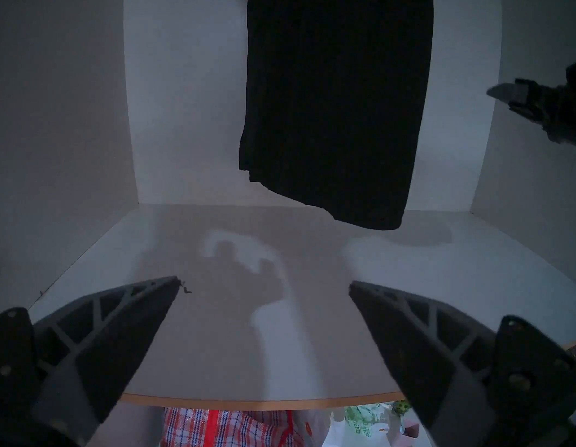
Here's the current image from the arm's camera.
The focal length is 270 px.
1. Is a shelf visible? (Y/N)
Y
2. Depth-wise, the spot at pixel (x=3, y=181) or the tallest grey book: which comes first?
I don't see the tallest grey book anywhere in the frame.
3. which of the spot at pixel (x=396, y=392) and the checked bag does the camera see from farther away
the checked bag
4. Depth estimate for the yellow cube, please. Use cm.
I don't see a yellow cube.
